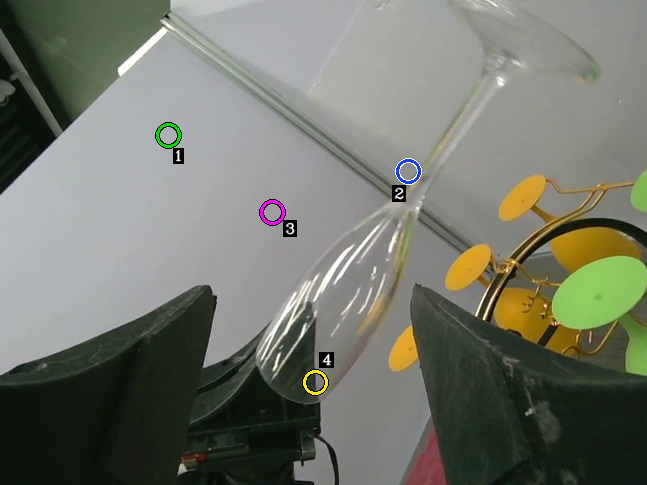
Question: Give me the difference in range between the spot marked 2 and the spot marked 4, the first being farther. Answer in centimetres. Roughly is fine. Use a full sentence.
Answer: With the spot marked 4 set to zero depth, the spot marked 2 sits at 67 cm.

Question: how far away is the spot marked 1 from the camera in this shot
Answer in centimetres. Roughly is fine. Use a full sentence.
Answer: From the lens, the spot marked 1 is about 83 cm away.

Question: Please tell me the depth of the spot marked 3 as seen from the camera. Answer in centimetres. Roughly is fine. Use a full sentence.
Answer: The distance from the camera to the spot marked 3 comes out to 87 cm.

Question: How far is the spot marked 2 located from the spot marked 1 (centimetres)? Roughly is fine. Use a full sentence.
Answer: distance from the spot marked 2 to the spot marked 1 is roughly 52 cm

